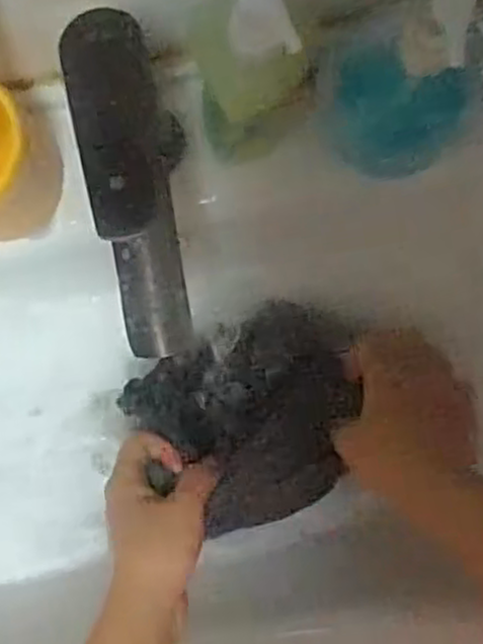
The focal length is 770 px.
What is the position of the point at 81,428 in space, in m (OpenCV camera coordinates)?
(-0.137, 0.092, 0.640)

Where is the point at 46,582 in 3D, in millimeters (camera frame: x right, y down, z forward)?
(-161, 216, 608)

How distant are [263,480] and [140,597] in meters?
0.13

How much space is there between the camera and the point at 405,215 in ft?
1.98

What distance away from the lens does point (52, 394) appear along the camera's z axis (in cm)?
64.3

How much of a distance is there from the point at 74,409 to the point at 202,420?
0.16 meters

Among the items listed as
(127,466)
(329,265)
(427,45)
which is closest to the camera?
(427,45)

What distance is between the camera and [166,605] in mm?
424

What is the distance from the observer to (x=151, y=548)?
43.5cm

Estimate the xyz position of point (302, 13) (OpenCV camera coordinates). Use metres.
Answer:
(0.036, -0.190, 0.493)

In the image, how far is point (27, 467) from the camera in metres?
0.62

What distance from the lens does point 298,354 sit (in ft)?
1.95

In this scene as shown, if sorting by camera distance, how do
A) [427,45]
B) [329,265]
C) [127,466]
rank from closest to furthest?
[427,45] → [127,466] → [329,265]

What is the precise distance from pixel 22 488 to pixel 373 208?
362mm

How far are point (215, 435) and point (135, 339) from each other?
0.445 ft

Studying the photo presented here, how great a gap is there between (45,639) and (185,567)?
0.755 ft

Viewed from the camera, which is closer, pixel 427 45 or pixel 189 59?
pixel 427 45

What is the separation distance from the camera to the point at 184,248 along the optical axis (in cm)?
57.9

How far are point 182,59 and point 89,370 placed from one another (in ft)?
0.89

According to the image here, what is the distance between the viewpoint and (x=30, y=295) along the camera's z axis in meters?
0.65

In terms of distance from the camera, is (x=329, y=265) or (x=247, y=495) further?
(x=329, y=265)

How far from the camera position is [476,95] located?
556 mm
